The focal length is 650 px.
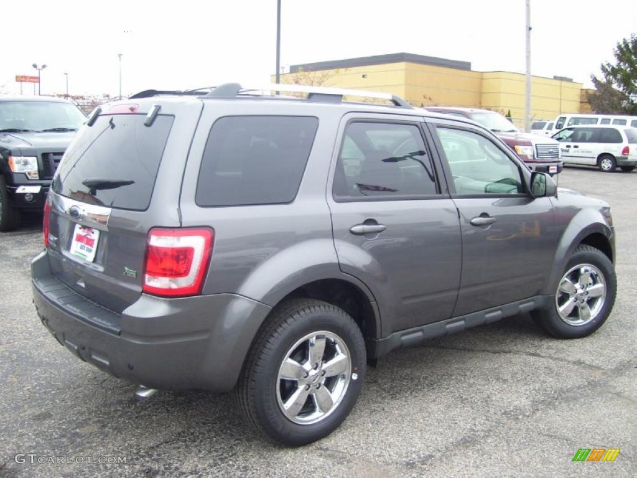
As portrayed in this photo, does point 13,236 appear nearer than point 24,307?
No

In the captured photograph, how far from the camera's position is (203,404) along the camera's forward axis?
3.83 metres

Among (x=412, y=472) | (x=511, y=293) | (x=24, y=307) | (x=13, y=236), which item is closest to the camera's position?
(x=412, y=472)

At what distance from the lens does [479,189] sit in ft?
14.1

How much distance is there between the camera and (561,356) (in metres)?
4.68

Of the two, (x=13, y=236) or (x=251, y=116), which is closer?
(x=251, y=116)

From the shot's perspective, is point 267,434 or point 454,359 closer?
point 267,434

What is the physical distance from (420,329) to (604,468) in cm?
123

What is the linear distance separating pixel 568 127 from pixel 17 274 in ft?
72.2

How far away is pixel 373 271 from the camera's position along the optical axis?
3.51 metres

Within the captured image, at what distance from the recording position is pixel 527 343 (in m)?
4.96

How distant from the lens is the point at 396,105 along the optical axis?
425 cm

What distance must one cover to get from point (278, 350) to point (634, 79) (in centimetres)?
5167

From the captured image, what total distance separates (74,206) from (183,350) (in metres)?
1.08

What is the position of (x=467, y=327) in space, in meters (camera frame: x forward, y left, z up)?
(4.23, -0.98, -0.58)

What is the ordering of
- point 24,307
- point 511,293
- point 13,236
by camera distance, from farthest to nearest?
1. point 13,236
2. point 24,307
3. point 511,293

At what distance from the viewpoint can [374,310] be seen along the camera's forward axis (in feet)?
11.8

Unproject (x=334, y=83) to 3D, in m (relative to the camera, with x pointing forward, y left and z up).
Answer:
(59.75, -1.47, 14.38)

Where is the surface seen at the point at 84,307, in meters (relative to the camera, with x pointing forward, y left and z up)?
(3.29, 1.19, -0.35)

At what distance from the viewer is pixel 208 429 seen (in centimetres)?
353

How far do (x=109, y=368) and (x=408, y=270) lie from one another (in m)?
1.70

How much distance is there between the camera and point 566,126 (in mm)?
26484

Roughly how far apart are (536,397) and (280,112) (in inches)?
91.3
